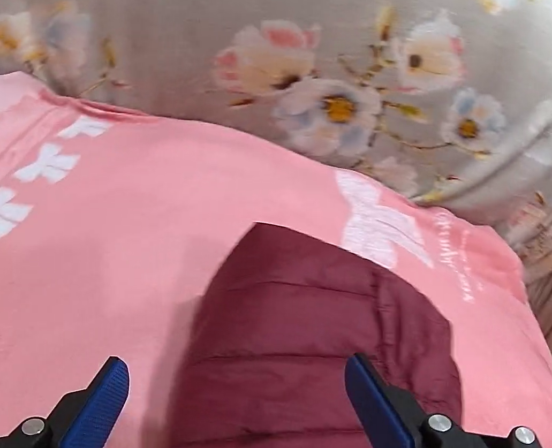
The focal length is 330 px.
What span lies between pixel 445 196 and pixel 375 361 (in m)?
0.655

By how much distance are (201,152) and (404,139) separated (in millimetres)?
441

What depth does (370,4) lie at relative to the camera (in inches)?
18.92

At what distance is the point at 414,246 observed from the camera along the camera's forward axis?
637 millimetres

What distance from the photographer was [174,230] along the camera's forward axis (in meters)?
0.451

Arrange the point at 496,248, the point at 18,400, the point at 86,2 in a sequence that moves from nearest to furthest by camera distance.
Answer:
1. the point at 18,400
2. the point at 86,2
3. the point at 496,248

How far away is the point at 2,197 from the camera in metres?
0.374

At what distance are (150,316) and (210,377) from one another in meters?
0.153

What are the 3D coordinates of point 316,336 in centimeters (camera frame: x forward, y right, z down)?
(22.6, 3.0, 8.0)

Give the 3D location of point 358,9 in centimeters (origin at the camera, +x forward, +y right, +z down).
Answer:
(49.1, 15.8, -38.8)

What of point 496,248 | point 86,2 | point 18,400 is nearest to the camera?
point 18,400

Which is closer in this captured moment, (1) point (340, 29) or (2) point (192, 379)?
(2) point (192, 379)

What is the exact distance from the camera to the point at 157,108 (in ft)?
2.139

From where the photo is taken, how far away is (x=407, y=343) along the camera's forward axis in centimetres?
24.4

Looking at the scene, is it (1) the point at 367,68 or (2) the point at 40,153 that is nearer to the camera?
(2) the point at 40,153

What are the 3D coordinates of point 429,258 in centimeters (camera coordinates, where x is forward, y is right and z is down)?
(62.6, 31.8, 6.2)

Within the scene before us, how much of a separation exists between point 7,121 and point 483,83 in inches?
37.81

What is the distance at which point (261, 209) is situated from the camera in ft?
1.767

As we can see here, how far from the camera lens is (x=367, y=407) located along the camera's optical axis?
0.088 meters

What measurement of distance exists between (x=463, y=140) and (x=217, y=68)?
1.827 ft

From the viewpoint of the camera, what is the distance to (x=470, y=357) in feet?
1.443

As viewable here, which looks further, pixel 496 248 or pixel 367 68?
pixel 496 248

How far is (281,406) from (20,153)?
0.590 metres
